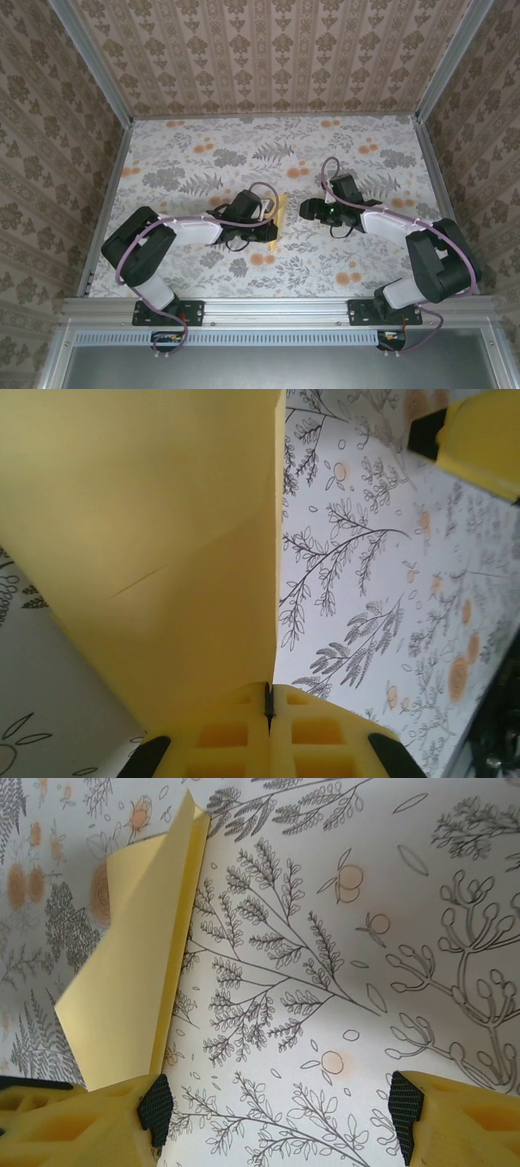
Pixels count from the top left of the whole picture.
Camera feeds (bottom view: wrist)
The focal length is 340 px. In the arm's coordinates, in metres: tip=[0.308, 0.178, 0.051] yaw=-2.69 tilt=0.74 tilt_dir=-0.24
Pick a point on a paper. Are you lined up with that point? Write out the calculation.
Paper: at (136, 970)
Where the gripper would land if lowered straight down: (340, 1055)
Gap right in the image ≈ -0.094 m
Gap up in the image ≈ 0.033 m
Image right, in the arm's axes = (cos(yaw), sin(yaw)) = (cos(-2.69), sin(-2.69)) = (-0.900, -0.436)
Image up, in the arm's axes = (-sin(yaw), cos(yaw)) = (0.436, -0.900)
Move = gap right · image right + gap up · image up = -0.094 · (-0.900, -0.436) + 0.033 · (0.436, -0.900) = (0.099, 0.011) m
Target = tip + move = (0.308, 0.178) + (0.099, 0.011) = (0.407, 0.189) m
Length of the move = √(0.099² + 0.011²) = 0.100 m
Lined up (within 0.02 m)? 0.100 ≥ 0.02, so no
